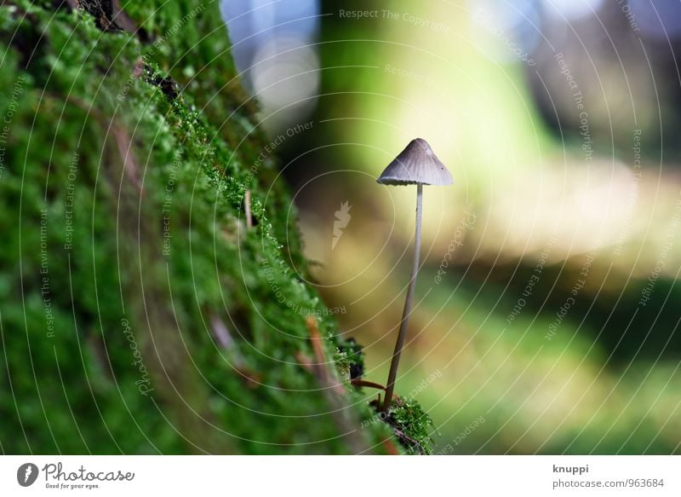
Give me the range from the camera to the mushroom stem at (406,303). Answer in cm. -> Approximately 16.9 cm
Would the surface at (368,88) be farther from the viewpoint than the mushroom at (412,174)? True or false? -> True
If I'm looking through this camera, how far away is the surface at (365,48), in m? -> Approximately 0.244 m
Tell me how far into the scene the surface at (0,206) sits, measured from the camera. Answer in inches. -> Approximately 4.2 in
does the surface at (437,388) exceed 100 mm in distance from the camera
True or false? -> True
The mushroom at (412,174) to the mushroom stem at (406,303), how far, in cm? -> Approximately 3.1 cm
